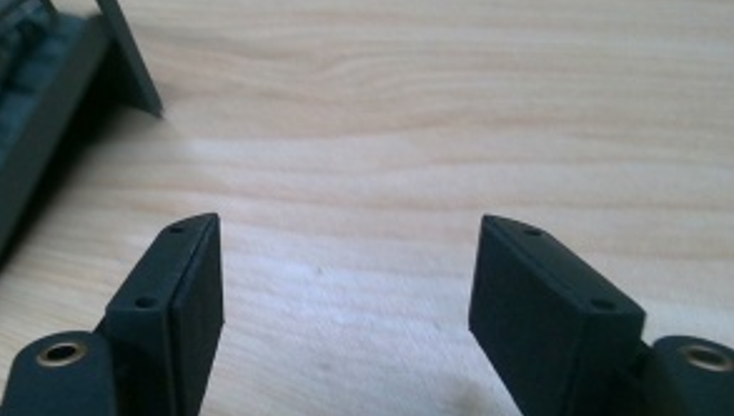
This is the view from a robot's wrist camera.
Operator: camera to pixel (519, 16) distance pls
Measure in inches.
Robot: 8.0 in
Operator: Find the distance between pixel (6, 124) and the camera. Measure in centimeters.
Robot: 14.3 cm
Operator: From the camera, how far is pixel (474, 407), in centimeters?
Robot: 12.2 cm
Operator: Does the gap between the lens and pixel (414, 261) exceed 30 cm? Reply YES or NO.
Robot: NO
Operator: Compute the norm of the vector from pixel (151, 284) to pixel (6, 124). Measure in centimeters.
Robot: 10.5 cm
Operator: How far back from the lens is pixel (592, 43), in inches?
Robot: 7.5 in
